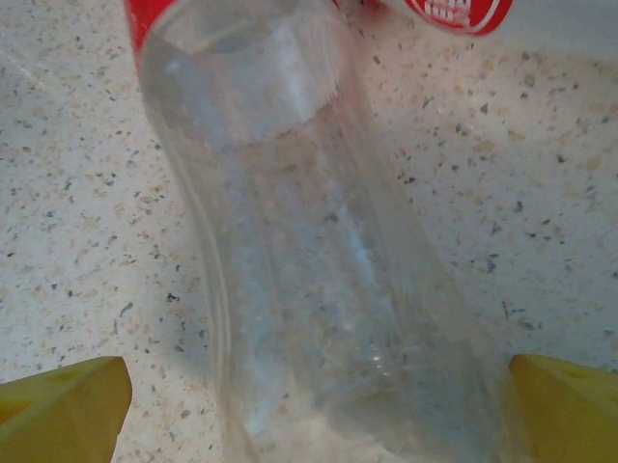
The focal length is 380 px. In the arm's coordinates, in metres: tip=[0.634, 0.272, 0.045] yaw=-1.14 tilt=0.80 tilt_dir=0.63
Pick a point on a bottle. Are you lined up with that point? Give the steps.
Bottle: at (352, 357)
Where the gripper would land, going straight down: (330, 373)
Gap right in the image ≈ 0.007 m
Gap up in the image ≈ 0.005 m
Image right, in the arm's axes = (cos(yaw), sin(yaw)) = (cos(-1.14), sin(-1.14)) = (0.418, -0.909)
Image up, in the arm's axes = (-sin(yaw), cos(yaw)) = (0.909, 0.418)
Move = gap right × image right + gap up × image up = 0.007 × (0.418, -0.909) + 0.005 × (0.909, 0.418) = (0.007, -0.004) m
New position = tip + move = (0.634, 0.272) + (0.007, -0.004) = (0.641, 0.268) m
Distance to move = √(0.007² + (-0.004)²) = 0.008 m
Lined up (within 0.02 m)? 0.008 < 0.02, so yes
